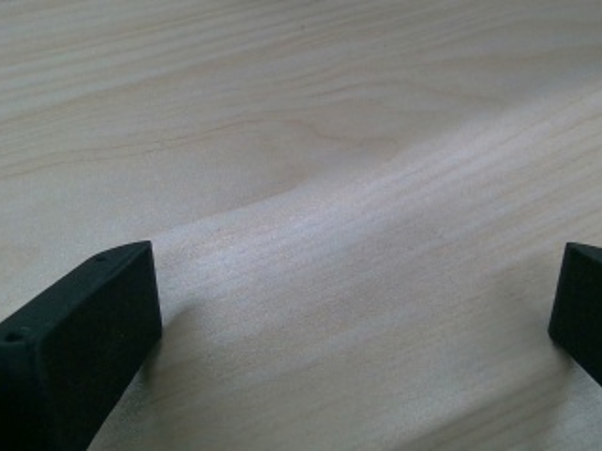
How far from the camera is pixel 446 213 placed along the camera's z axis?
0.527 ft

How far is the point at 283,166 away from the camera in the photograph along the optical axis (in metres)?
0.175

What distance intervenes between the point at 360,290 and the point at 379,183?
48 millimetres

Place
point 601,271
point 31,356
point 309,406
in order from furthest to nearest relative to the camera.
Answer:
1. point 309,406
2. point 601,271
3. point 31,356

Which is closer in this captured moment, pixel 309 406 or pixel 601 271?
pixel 601 271

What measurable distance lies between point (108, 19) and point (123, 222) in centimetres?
13.6

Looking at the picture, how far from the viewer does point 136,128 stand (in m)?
0.190

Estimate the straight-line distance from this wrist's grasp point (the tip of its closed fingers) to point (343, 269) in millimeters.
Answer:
39

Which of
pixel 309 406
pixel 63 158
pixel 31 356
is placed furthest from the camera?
pixel 63 158

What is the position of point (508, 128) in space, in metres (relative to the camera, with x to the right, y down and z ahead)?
(0.094, -0.044, 0.180)

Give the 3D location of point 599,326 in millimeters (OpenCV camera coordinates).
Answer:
(66, 22, 87)

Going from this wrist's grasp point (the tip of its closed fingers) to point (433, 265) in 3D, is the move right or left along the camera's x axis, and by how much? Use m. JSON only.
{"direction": "right", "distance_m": 0.036}

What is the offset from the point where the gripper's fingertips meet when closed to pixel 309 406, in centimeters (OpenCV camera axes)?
(-1.1, 5.0, 1.6)

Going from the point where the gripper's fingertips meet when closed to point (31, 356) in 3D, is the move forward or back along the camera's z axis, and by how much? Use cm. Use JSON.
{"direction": "back", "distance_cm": 5.0}

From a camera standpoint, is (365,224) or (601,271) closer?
(601,271)

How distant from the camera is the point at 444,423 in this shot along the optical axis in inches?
4.90

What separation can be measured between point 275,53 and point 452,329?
158 mm

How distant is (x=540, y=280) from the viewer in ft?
0.477

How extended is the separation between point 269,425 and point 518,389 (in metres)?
0.080

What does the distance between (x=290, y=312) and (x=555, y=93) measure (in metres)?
0.164

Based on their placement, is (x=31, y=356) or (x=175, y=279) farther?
(x=175, y=279)

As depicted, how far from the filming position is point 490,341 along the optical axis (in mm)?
136

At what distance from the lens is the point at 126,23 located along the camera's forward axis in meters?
0.228

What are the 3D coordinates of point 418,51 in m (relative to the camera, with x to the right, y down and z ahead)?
(0.061, -0.090, 0.207)

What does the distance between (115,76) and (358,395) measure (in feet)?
0.616

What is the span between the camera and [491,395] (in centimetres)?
12.8

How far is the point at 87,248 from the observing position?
0.160 meters
